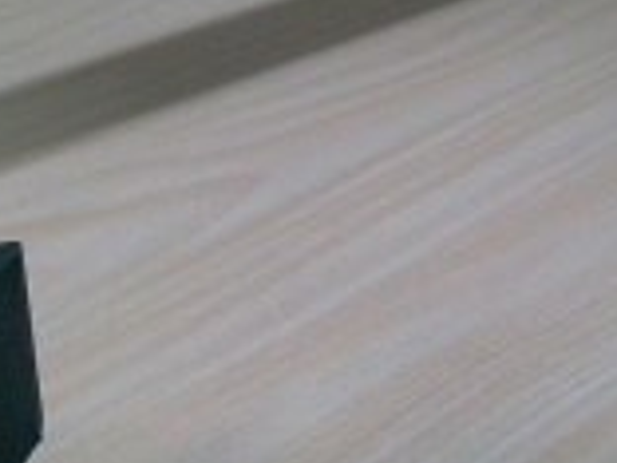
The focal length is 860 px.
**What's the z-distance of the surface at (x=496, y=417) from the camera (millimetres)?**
136 millimetres

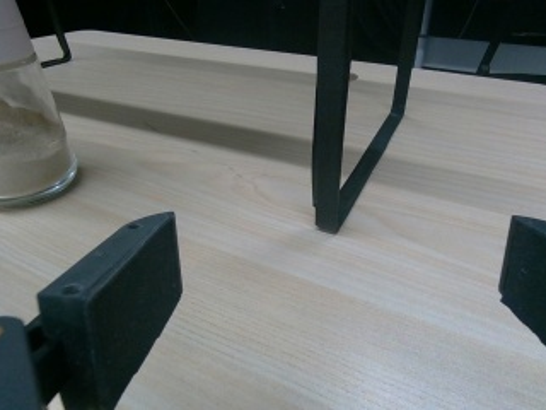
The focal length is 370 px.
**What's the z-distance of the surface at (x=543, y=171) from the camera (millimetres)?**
164 millimetres

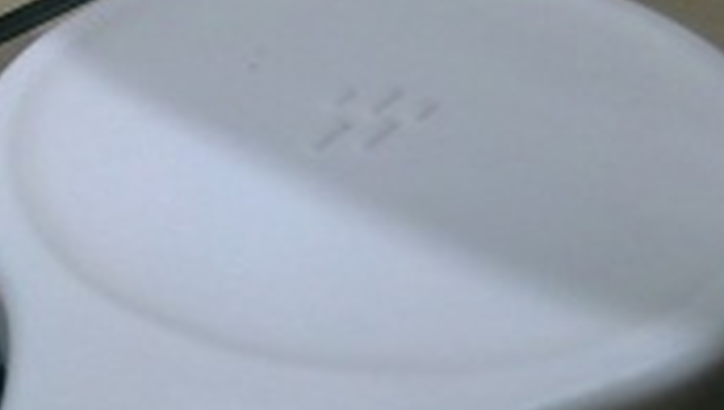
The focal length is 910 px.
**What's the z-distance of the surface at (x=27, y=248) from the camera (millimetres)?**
65 millimetres

